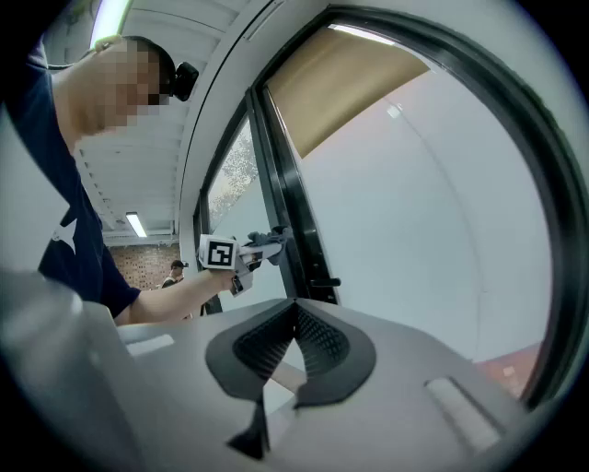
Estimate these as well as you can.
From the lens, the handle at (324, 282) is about 40.2 centimetres away.
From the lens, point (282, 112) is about 55.5 centimetres away.
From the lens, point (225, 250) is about 28.0 centimetres away.
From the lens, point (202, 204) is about 181.9 centimetres away.
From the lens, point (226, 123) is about 109.7 centimetres away.
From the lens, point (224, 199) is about 128.5 centimetres away.
